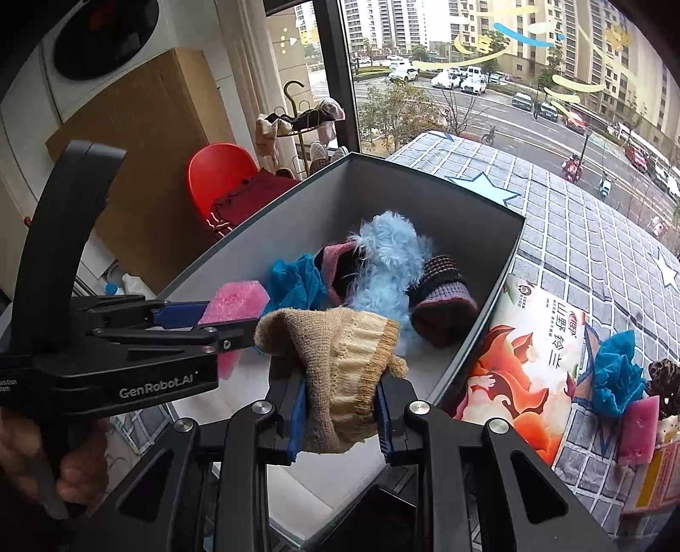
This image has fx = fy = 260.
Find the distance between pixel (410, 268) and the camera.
229 millimeters
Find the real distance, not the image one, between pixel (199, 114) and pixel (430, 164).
869 millimeters
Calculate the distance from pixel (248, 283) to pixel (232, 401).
127 millimeters
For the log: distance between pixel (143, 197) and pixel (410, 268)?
1122 millimeters
